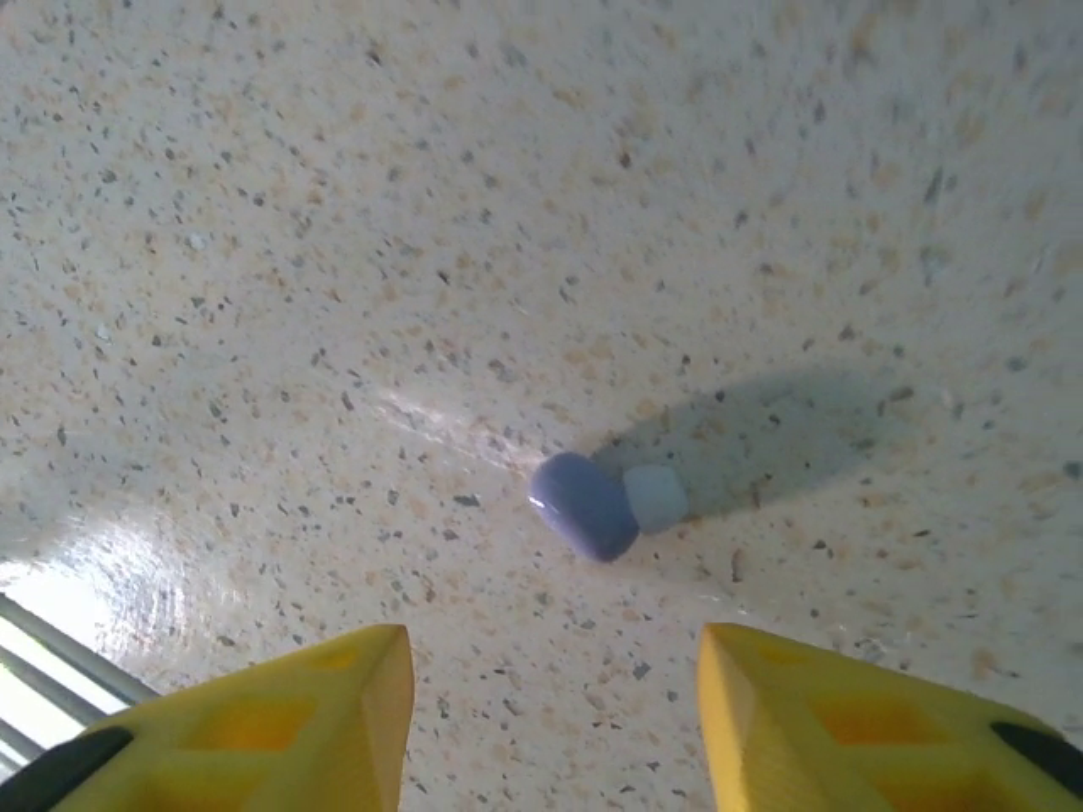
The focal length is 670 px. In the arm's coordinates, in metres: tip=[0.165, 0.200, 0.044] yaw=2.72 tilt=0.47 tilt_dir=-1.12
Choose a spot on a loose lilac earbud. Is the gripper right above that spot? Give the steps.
Loose lilac earbud: at (588, 504)
Where the gripper would land: (622, 563)
Gap right in the image ≈ -0.002 m
Gap up in the image ≈ 0.015 m
Image right, in the arm's axes = (cos(yaw), sin(yaw)) = (cos(2.72), sin(2.72)) = (-0.912, 0.409)
Image up, in the arm's axes = (-sin(yaw), cos(yaw)) = (-0.409, -0.912)
Move = gap right × image right + gap up × image up = -0.002 × (-0.912, 0.409) + 0.015 × (-0.409, -0.912) = (-0.004, -0.014) m
Goal = tip + move = (0.165, 0.200) + (-0.004, -0.014) = (0.161, 0.186) m
Distance to move = √((-0.004)² + (-0.014)²) = 0.015 m
Lined up (within 0.02 m)? 0.015 < 0.02, so yes
